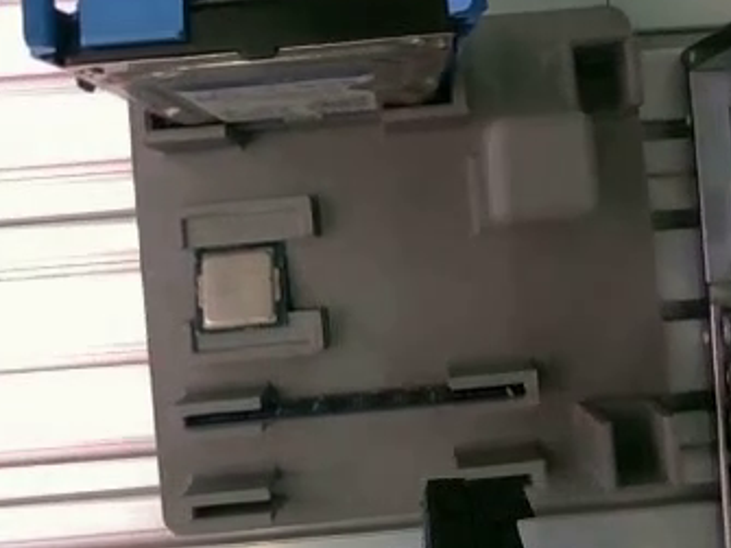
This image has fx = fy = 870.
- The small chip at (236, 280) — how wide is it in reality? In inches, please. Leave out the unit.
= 1.3
